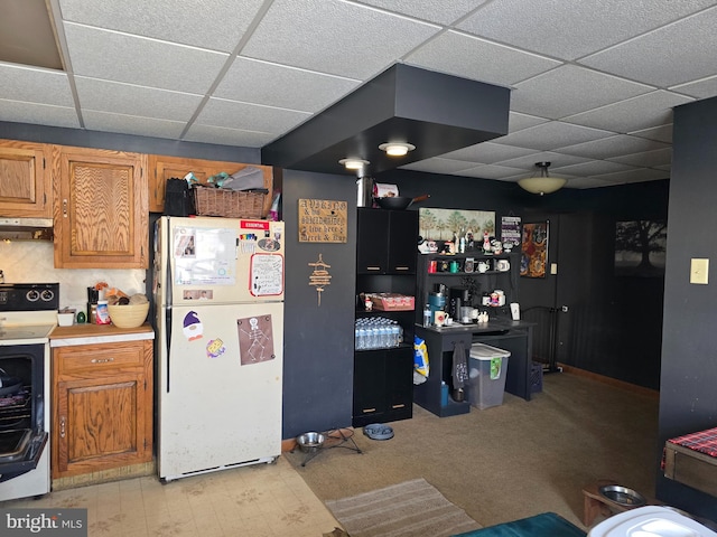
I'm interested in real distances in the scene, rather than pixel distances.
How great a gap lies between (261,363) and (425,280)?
1916 mm

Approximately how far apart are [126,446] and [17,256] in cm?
150

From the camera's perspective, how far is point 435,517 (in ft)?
8.95

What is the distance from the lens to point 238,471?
128 inches

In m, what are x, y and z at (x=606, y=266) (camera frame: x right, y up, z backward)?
(2.89, 0.02, -5.52)

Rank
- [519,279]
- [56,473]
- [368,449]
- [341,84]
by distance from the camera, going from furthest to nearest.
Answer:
[519,279], [368,449], [56,473], [341,84]

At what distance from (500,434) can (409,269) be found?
160 centimetres

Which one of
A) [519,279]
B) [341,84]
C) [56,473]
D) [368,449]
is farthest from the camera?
[519,279]

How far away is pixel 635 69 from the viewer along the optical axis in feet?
7.00

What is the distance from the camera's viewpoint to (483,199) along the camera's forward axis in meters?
5.48

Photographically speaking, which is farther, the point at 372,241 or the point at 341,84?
the point at 372,241

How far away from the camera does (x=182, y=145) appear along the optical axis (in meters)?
3.54

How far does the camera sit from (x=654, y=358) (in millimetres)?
5059

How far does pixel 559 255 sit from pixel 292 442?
3957 mm

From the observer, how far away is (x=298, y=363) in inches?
145

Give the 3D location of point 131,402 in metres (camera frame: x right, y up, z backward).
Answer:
(-1.47, -0.86, -3.06)

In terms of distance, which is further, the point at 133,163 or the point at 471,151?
the point at 471,151

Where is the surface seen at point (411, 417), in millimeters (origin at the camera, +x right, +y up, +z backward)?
(480, -1350, -4281)

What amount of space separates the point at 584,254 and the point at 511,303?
48.6 inches

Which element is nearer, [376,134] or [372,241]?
[376,134]

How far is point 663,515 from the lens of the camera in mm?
1384

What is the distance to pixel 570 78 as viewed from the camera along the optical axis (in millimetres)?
2268

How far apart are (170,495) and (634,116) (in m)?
3.64
